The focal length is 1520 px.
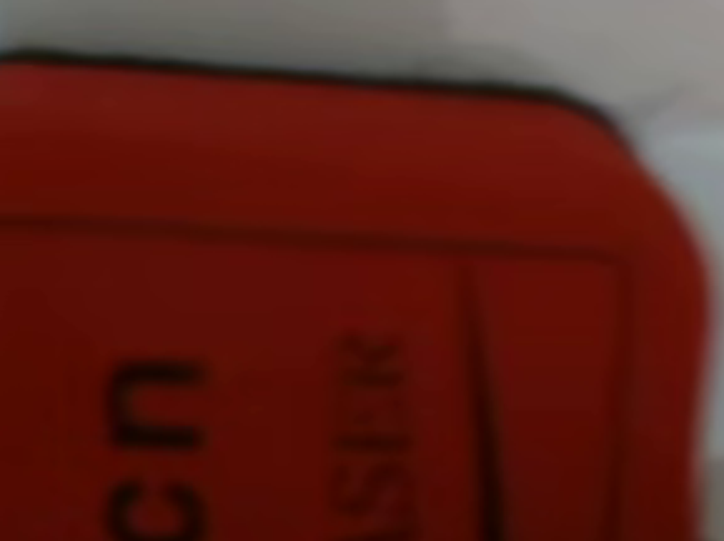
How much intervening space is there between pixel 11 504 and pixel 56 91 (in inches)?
1.07

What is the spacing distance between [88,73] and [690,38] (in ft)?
0.146

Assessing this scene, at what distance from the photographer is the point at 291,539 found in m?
0.101

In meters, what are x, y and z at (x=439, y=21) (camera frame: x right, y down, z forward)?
(0.006, -0.018, 0.114)

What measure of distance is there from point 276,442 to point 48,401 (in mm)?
15

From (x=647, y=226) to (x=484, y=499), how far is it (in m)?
0.021

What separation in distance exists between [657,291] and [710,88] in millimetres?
23

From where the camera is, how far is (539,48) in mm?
115

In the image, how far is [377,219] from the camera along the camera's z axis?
0.317ft

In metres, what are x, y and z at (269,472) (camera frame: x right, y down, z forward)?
(-0.006, 0.013, 0.100)

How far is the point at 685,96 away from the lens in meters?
0.116

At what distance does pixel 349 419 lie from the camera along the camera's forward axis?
9.9 centimetres

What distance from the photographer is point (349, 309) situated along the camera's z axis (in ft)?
0.320

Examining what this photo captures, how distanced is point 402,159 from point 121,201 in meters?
0.018

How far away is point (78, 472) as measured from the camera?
3.87 inches

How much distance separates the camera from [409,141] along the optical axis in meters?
0.099

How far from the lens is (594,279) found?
0.099 meters

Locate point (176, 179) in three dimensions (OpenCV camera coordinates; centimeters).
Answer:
(-1.2, -0.6, 9.5)
